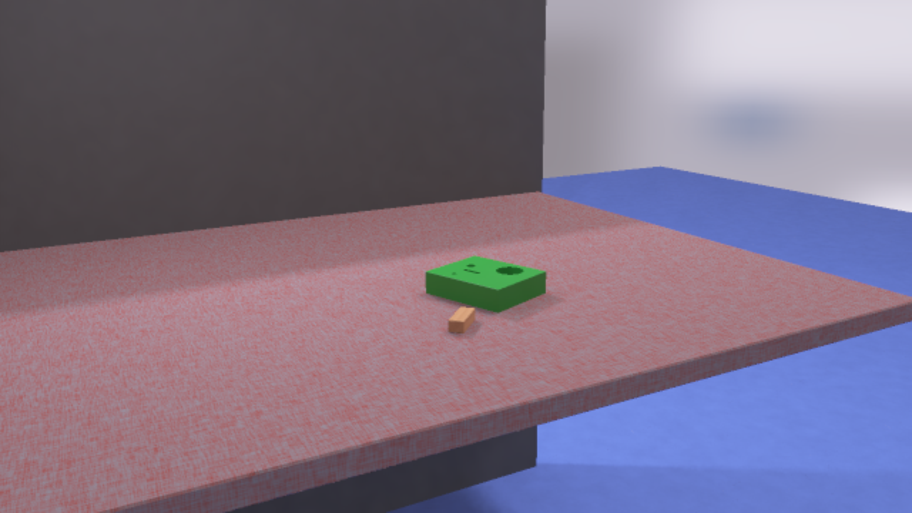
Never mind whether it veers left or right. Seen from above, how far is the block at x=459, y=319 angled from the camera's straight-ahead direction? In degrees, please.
Approx. 17°.

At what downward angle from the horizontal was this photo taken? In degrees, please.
Approx. 15°.

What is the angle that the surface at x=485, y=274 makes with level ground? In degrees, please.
Approx. 0°.

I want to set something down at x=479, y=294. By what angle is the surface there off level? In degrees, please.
Approx. 89°.

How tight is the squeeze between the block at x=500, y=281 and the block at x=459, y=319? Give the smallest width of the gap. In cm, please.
Approx. 3.9cm.

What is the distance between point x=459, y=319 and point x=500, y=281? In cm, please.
Approx. 11.9cm.

